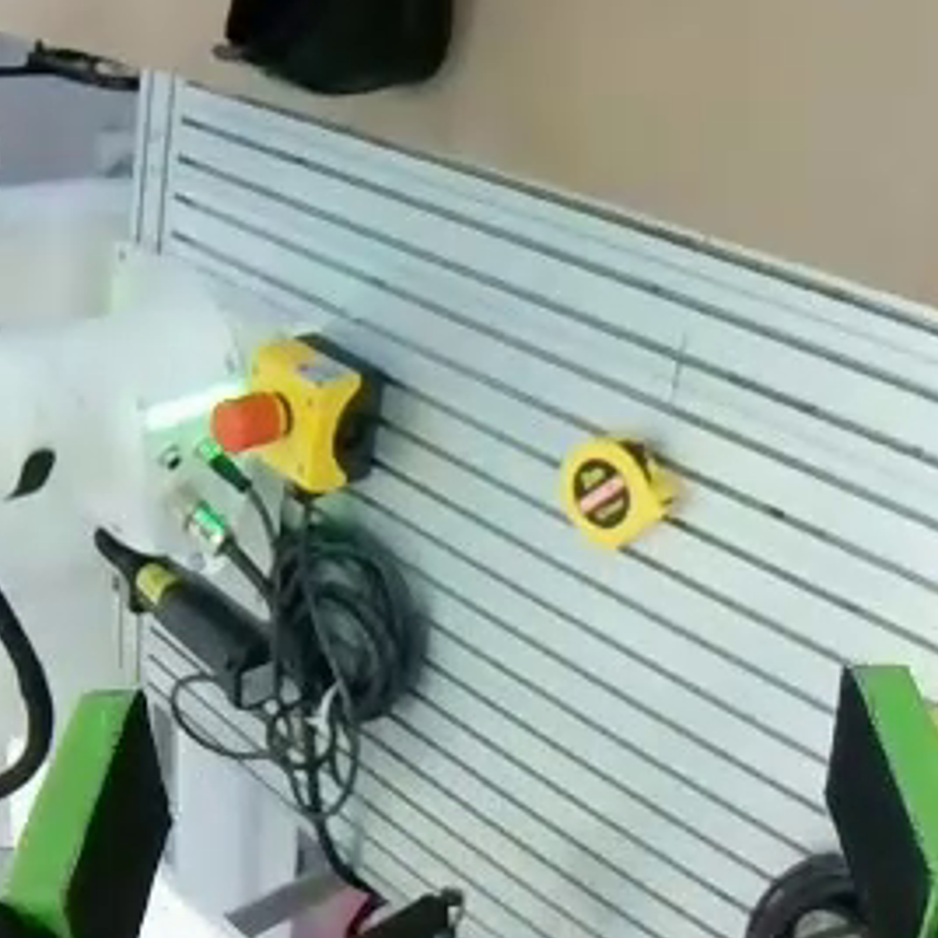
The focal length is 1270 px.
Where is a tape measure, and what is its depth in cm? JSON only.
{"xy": [621, 491], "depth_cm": 68.6}
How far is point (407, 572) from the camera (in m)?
0.847
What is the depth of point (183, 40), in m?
0.691
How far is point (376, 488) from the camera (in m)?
0.852
